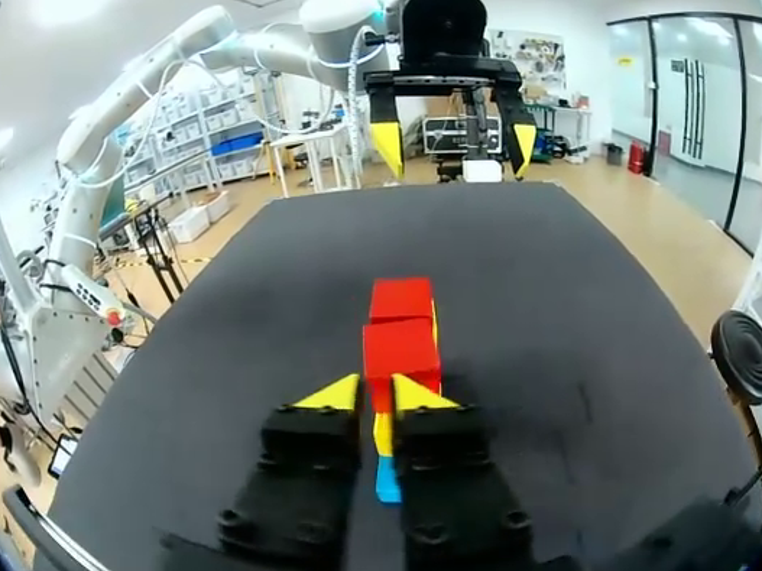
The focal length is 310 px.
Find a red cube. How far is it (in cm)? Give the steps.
Position in the image: (398, 346)
Edge pixels: (365, 370), (438, 360)
Apparent span = sqrt((438 - 365)^2 + (370 - 360)^2) = 74 px
Real span: about 2.9 cm
Distance from the camera = focal length * real span / apparent span = 310 * 2.9 / 74 = 12.1 cm
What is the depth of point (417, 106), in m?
3.642
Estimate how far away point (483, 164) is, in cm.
234.7
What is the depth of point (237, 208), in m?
3.100
